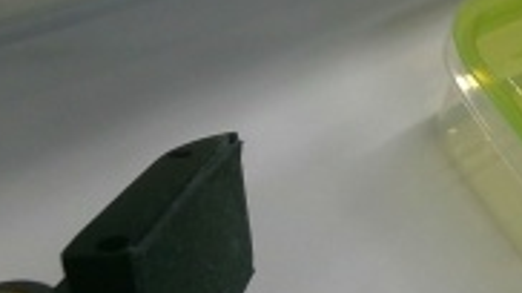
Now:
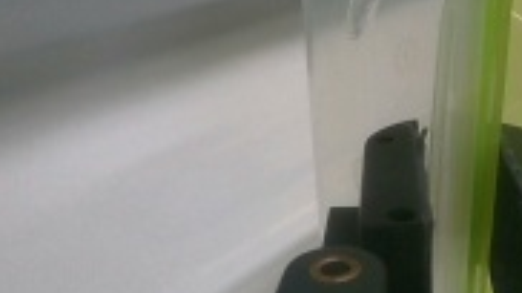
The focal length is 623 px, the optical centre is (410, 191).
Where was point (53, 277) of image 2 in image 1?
[354, 177]
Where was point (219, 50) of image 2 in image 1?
out of view
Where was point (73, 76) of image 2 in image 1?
[345, 17]
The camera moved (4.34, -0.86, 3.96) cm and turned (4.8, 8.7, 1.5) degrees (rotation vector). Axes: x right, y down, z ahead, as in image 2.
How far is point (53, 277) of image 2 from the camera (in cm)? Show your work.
In image 1: (354, 177)
Lens distortion: small
Without the rotation = (354, 177) rotated by (-4.8, -8.7, -1.5) degrees = (257, 232)
Parallax in x = 257 − 53 = 204 px
Pixels from centre = 257 − 410 = -153 px
Depth = (focal length × move right − pixels from centre × move ahead) / parallax = (623 × 4.34 − (-153) × 3.96) / 204 = (2703.82 − (-605.88)) / 204 = 3309.7 / 204 = 16.2 cm
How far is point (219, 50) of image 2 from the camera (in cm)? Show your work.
In image 1: out of view, so can't triangulate
Depth by eye ≈ 22.5 cm
